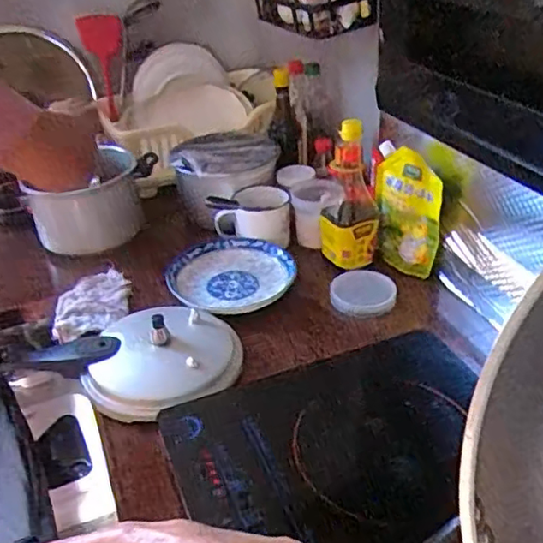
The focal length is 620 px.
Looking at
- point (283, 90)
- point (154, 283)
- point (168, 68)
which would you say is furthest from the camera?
point (168, 68)

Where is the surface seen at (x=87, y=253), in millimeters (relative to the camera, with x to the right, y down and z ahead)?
(-335, -34, 1120)

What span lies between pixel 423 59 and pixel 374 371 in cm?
46.1

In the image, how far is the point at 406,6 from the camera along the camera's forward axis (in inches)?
34.02

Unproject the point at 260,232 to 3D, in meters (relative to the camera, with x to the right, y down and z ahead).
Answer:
(-0.019, -0.069, 1.099)

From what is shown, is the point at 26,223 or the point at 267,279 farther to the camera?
the point at 26,223

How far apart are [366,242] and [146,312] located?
37.9 cm

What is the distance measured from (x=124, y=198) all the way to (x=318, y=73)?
1.450ft

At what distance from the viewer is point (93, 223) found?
1.080 metres

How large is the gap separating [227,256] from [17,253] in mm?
523

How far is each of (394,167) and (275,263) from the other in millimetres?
254

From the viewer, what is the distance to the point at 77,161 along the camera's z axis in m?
1.192

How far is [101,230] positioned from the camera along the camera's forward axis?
1.082 meters

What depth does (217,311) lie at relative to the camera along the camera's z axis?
968 mm

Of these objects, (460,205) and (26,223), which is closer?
(460,205)

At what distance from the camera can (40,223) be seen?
1071 millimetres

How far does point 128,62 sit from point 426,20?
0.880 metres

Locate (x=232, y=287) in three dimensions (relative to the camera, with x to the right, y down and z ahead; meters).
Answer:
(-0.064, 0.026, 1.013)

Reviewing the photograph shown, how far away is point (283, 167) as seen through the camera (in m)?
1.176

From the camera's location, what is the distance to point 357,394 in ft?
2.444

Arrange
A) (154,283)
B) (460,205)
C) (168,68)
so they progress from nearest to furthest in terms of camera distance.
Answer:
1. (460,205)
2. (154,283)
3. (168,68)

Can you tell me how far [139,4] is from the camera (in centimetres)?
137.3
